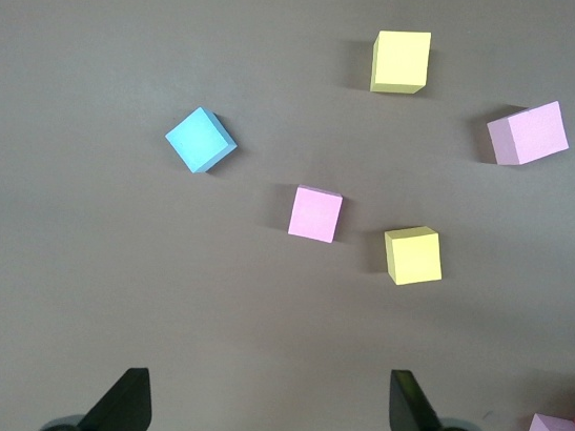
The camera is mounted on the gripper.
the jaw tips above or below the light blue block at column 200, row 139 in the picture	below
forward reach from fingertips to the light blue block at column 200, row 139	37 cm
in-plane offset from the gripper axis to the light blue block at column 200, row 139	11 cm left, 16 cm up
